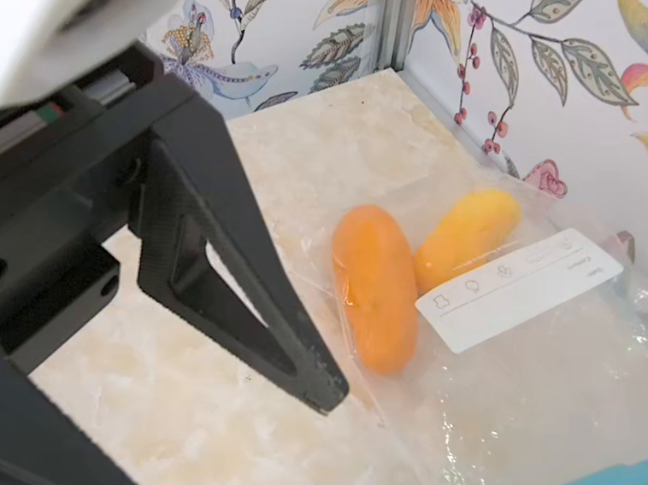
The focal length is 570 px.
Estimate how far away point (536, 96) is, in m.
0.569
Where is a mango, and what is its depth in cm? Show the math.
Position in the image: (372, 254)
Endpoints: (339, 295), (415, 285)
Size in the image = √((415 - 339)² + (295 - 285)²) = 77 px
Real size ≈ 6.1 cm
Depth = focal length · real size / size in the image = 570 · 6.1 / 77 = 45.2 cm
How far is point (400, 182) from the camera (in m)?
0.615
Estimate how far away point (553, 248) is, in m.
0.418
